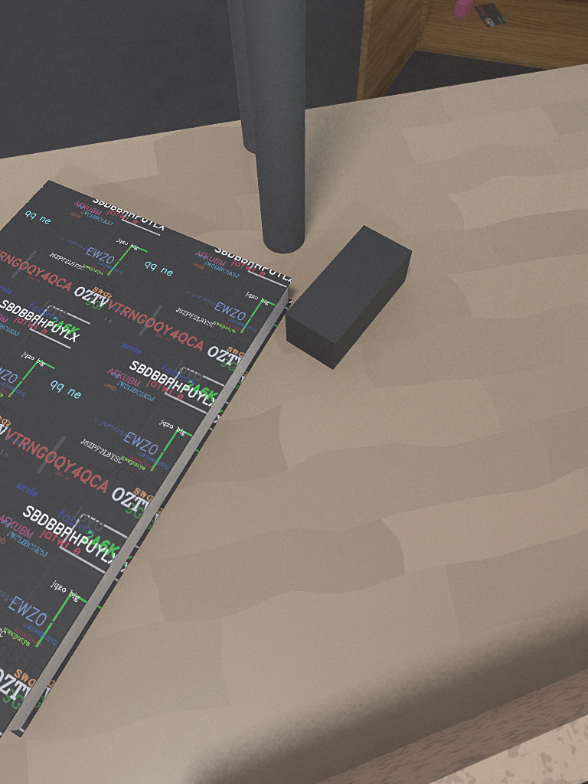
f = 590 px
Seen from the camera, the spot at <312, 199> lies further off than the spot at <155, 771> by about 0.117 m.
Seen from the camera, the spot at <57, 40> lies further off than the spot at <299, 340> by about 1.196 m.
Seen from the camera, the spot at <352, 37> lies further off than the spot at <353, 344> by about 1.176 m.
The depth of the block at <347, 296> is 0.261 m.
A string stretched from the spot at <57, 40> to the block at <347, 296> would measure 1.584 m.
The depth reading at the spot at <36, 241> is 0.284 m.
